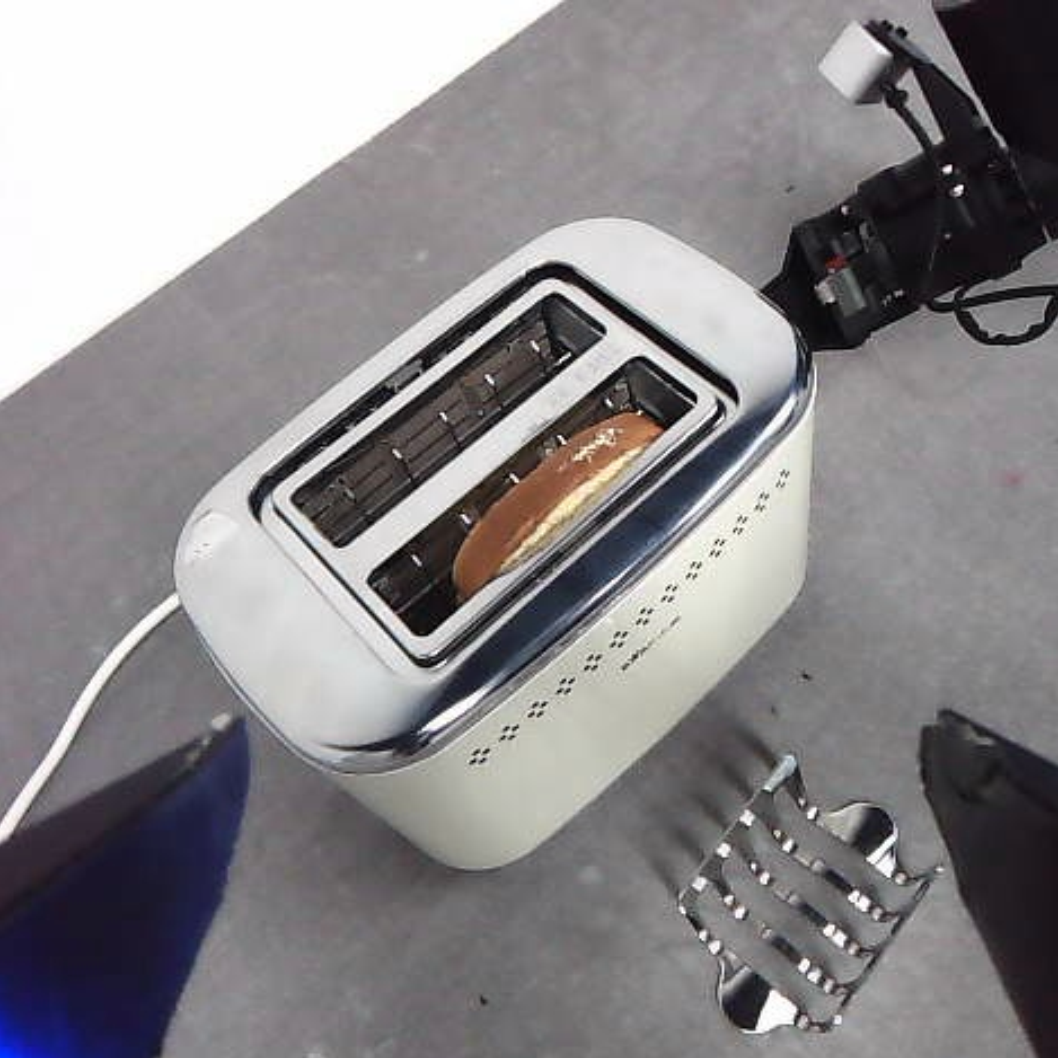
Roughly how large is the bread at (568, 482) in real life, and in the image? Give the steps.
Real size ≈ 9.6 cm
Edge pixels: (454, 580), (644, 418)
Size in the image = √((644 - 454)² + (580 - 418)²) = 250 px
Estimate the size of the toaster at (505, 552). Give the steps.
Real size ≈ 24.2 cm
Edge pixels: (287, 744), (778, 314)
Size in the image = √((778 - 287)² + (744 - 314)²) = 653 px
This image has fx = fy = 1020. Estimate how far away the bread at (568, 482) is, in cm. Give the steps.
Depth = focal length × real size / size in the image = 1020 × 9.6 / 250 = 39.2 cm
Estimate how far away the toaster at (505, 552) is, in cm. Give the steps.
Depth = focal length × real size / size in the image = 1020 × 24.2 / 653 = 37.8 cm
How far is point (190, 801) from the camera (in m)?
0.11
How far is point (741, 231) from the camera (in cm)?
67.0
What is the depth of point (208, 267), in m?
0.74
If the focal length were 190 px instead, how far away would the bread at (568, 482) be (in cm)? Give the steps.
Depth = focal length × real size / size in the image = 190 × 9.6 / 250 = 7.3 cm
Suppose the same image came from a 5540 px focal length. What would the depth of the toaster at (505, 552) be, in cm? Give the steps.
Depth = focal length × real size / size in the image = 5540 × 24.2 / 653 = 205.3 cm
